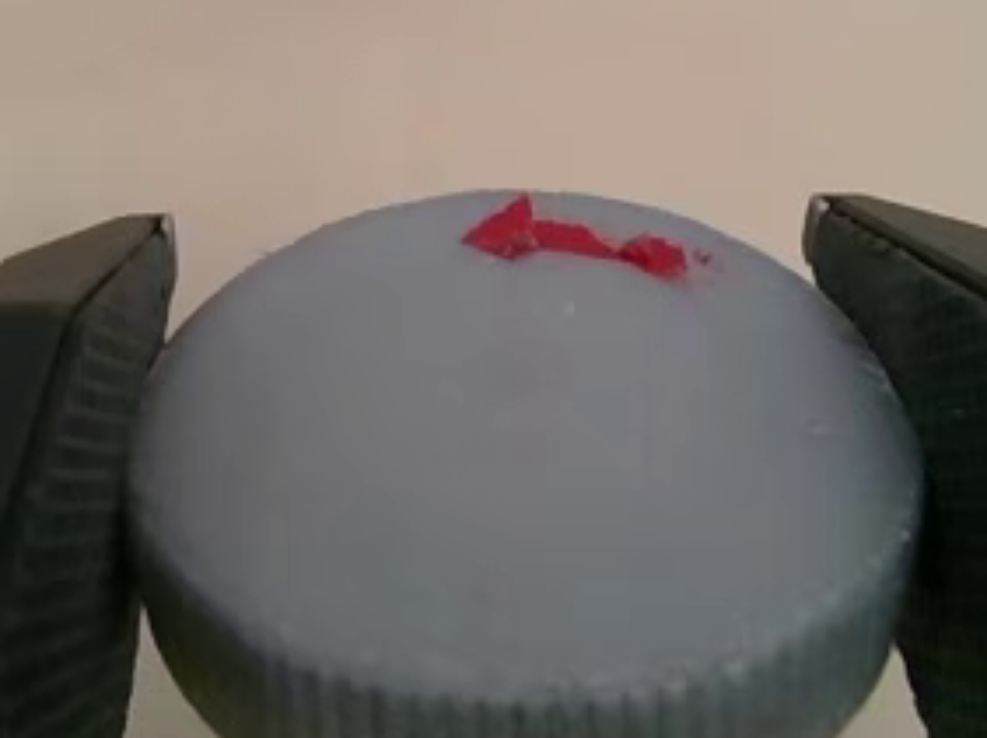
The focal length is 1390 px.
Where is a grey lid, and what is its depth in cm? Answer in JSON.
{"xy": [530, 508], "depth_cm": 7.4}
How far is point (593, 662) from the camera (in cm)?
6.6
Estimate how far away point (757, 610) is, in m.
0.068
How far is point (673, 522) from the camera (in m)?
0.073
